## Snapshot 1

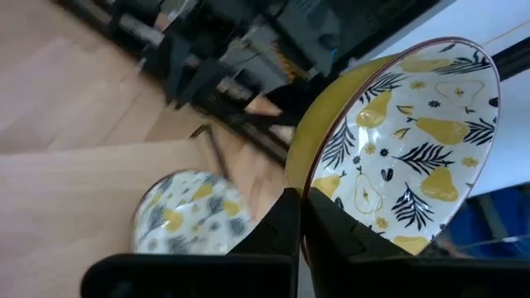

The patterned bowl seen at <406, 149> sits 164 mm from the camera.
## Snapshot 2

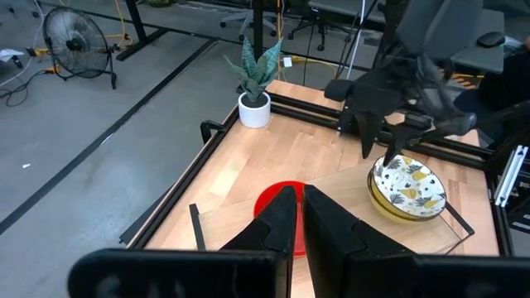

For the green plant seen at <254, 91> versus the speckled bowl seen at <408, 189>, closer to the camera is the speckled bowl.
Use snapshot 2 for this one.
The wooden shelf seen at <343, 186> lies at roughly 524 mm from the camera.
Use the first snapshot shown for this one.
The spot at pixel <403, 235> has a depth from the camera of 155 mm.
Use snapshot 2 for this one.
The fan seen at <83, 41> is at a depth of 2386 mm.
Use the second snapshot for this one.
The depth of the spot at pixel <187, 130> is 2038 mm.
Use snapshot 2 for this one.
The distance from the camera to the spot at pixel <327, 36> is 3459 mm.
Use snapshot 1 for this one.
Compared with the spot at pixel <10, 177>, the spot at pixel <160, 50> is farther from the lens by 104 mm.
